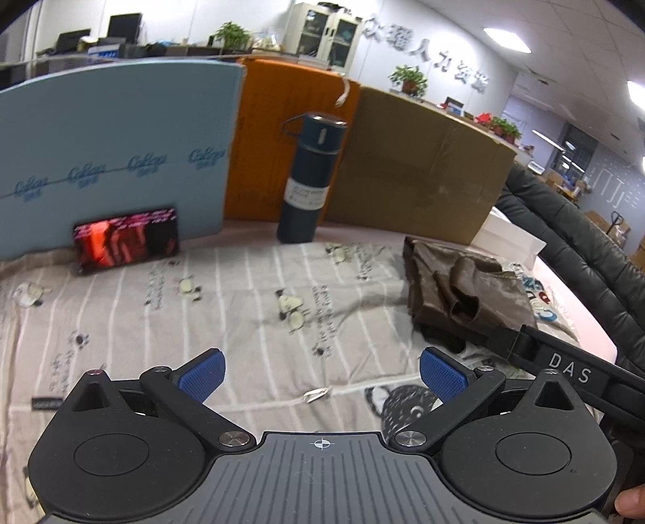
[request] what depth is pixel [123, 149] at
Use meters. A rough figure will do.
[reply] 0.30 m
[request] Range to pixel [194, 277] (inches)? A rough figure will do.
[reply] 15 in
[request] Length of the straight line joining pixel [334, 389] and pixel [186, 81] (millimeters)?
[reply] 413 mm
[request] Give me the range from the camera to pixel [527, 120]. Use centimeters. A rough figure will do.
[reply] 504 cm
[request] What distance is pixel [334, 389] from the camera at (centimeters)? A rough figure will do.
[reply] 31 cm
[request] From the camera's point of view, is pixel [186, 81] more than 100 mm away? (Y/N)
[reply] Y
